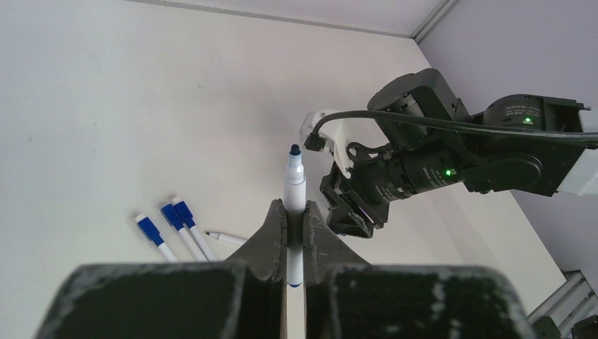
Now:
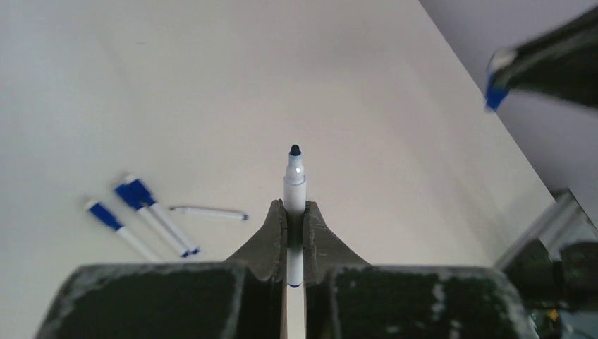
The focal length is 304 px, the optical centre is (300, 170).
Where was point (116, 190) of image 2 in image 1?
[162, 209]
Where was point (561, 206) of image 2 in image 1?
[572, 286]
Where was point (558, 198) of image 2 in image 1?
[568, 278]
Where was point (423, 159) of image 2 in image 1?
[436, 221]
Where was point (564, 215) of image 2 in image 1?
[575, 296]
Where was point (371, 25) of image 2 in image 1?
hidden
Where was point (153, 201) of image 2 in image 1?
[192, 223]
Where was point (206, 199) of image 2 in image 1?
[237, 229]
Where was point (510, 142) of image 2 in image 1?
[520, 215]
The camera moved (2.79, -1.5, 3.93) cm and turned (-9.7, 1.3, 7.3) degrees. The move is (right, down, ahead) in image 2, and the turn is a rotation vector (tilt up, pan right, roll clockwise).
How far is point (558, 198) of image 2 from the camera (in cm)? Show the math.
In image 1: (568, 278)
Lens distortion: small
With the camera's turn undone = (568, 278) rotated by (9.7, -1.3, -7.3) degrees = (555, 189)
Disparity in y = 189 - 198 = -9 px, too small to triangulate
Depth by eye ≈ 65.8 cm
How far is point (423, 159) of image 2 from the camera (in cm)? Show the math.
In image 1: (436, 221)
Lens distortion: small
With the camera's turn undone = (436, 221) rotated by (9.7, -1.3, -7.3) degrees = (429, 152)
Disparity in y = 152 - 159 = -7 px, too small to triangulate
Depth by eye ≈ 53.3 cm
